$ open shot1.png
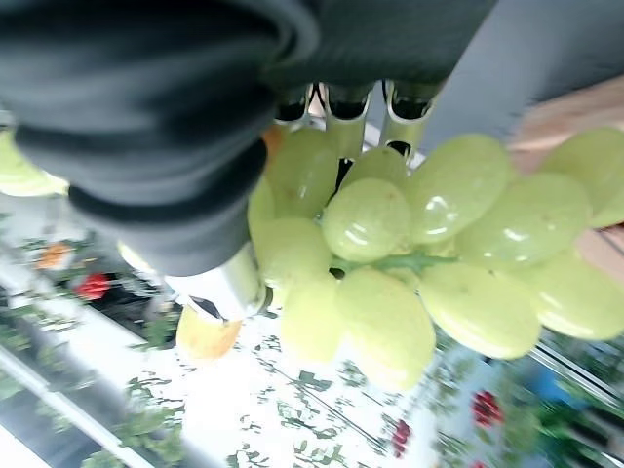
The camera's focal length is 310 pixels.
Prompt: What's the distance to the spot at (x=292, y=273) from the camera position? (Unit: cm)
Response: About 10.1 cm from the camera.

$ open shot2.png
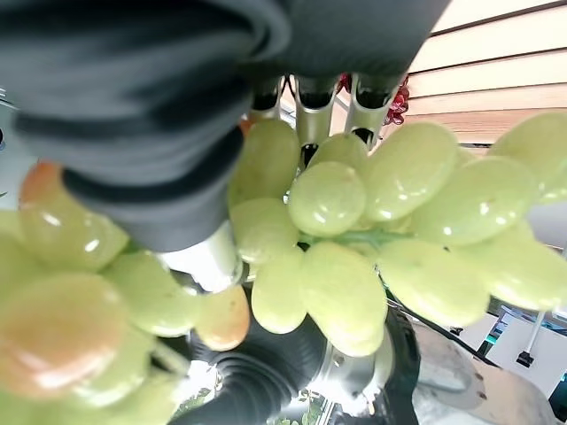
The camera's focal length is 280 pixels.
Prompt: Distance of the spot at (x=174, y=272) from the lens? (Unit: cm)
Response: It's about 7.9 cm away.

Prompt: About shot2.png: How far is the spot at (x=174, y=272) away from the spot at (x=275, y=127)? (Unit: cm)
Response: Roughly 7.2 cm.

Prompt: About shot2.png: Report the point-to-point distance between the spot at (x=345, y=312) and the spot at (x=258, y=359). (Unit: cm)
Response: Around 10.1 cm.

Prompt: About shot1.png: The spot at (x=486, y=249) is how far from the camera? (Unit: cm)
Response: Around 9.3 cm.

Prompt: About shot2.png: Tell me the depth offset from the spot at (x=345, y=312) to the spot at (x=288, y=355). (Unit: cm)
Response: Roughly 8.1 cm farther from the camera.

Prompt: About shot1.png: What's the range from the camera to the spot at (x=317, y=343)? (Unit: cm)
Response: Approximately 10.3 cm.

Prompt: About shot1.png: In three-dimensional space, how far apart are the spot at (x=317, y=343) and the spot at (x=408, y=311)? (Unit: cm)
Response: It comes to 3.1 cm.

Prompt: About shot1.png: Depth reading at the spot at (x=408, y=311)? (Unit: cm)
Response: The camera is 9.4 cm from the spot at (x=408, y=311).

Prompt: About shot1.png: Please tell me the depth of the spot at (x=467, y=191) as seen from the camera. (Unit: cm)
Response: Maybe 8.6 cm.

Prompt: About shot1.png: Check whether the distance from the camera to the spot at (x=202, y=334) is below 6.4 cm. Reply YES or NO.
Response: NO.

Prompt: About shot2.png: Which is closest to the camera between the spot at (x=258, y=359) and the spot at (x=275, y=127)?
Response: The nearer one is the spot at (x=275, y=127).

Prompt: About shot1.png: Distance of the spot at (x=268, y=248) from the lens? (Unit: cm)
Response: Somewhere near 10.2 cm.

